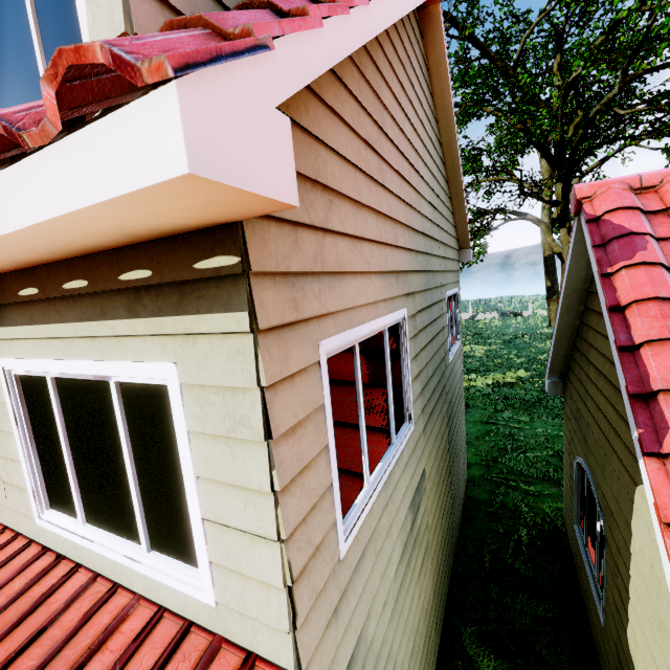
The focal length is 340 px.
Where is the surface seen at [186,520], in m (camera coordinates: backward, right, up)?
(-1.95, -0.86, -1.08)

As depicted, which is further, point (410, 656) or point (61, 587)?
point (410, 656)

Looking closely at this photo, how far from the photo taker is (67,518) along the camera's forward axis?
8.45ft

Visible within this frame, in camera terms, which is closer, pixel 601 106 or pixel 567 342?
pixel 567 342

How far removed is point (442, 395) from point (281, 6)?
5.41 metres

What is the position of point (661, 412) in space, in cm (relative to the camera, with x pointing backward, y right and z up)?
(-230, 224, -54)

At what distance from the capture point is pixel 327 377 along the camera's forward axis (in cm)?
198

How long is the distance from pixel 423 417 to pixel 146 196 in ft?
13.4

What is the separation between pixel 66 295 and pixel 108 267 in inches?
19.3

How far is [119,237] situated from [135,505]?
167cm

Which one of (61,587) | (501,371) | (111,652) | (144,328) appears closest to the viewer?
(144,328)

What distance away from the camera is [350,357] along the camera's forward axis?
2.43m

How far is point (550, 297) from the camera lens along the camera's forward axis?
3012 cm

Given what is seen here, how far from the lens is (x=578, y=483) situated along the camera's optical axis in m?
5.89

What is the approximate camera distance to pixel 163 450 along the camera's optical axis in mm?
1931

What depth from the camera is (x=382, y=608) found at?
282 cm

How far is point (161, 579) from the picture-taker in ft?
6.76

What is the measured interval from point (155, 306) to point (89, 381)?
944mm

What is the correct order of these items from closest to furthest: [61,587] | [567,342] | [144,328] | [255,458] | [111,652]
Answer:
[255,458] < [144,328] < [111,652] < [61,587] < [567,342]

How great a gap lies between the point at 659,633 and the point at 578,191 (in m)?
4.26

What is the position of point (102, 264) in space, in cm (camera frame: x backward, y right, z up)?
(-180, -125, 38)

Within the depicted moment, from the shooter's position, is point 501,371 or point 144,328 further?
point 501,371

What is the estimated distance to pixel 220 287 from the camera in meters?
1.47
